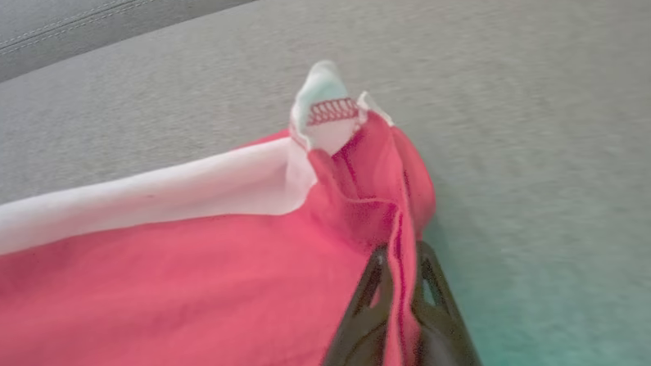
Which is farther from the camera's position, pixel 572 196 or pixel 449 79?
pixel 449 79

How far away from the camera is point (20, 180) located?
8.02 inches

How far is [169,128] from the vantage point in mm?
199

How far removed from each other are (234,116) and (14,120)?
0.135 meters

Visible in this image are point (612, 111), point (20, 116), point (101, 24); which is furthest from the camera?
point (101, 24)

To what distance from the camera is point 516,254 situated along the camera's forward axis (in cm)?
11.8

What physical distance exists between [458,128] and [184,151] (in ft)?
0.374

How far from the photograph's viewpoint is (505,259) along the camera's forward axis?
0.118 meters

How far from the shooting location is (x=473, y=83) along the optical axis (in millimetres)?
169

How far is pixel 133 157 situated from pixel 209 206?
0.194 feet

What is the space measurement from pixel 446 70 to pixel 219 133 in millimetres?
103

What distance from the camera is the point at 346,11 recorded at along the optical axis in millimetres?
229

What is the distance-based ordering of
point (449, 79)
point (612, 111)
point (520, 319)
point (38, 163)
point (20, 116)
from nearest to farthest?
point (520, 319) → point (612, 111) → point (449, 79) → point (38, 163) → point (20, 116)

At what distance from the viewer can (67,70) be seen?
0.879ft

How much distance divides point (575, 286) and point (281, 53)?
0.567ft

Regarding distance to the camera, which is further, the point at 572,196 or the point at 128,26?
the point at 128,26

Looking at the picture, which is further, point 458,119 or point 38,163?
point 38,163

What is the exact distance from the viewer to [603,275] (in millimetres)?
107

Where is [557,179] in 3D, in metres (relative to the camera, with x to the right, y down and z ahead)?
(0.080, -0.002, 0.130)

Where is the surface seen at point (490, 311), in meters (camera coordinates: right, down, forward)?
(0.048, 0.038, 0.110)

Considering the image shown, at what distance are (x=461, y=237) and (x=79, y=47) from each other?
41.4 centimetres

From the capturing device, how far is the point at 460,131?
154mm

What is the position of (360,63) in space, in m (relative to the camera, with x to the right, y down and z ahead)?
(0.017, -0.056, 0.195)
